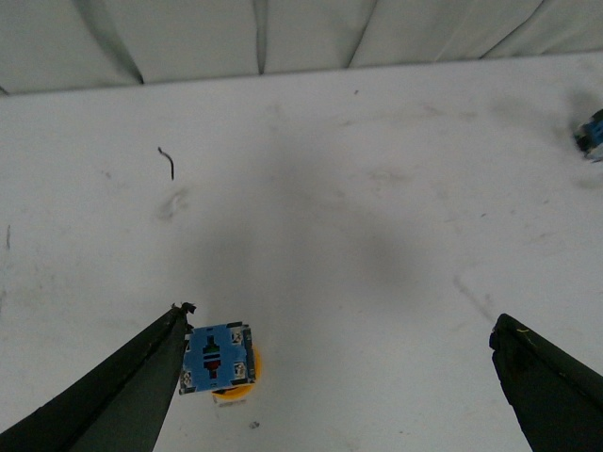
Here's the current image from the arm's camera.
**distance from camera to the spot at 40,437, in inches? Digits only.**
2.3

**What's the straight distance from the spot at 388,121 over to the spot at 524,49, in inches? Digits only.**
6.7

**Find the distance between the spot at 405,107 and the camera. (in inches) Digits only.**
13.8

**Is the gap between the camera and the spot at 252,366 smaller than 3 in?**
No

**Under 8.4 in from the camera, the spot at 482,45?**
No

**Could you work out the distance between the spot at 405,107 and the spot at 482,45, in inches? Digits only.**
3.9

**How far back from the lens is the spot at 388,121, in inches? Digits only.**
13.5

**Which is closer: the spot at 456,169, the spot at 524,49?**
spot at 456,169

